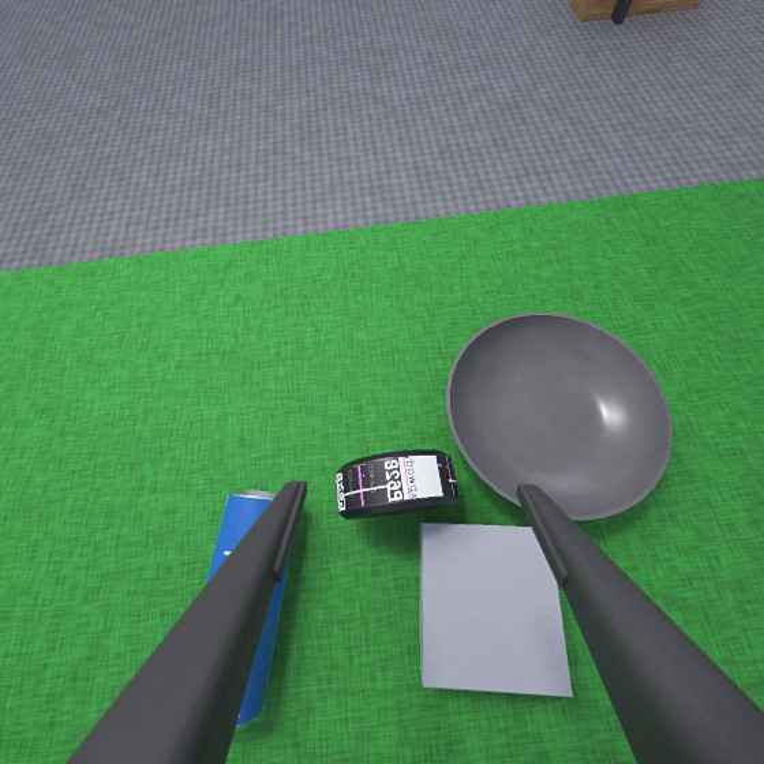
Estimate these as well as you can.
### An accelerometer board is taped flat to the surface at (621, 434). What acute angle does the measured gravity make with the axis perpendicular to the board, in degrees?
~36°

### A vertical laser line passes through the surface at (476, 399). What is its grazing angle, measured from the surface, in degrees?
~60°

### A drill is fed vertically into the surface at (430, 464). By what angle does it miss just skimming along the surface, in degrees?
~57°

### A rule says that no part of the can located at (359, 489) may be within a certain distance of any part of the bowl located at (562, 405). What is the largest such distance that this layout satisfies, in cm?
~1.1 centimetres

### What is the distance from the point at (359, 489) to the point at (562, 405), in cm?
~20.2 centimetres

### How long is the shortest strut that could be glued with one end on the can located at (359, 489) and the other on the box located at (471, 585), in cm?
~0.8 centimetres

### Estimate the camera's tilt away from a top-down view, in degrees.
~23°

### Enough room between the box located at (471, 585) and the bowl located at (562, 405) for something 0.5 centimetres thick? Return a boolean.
true

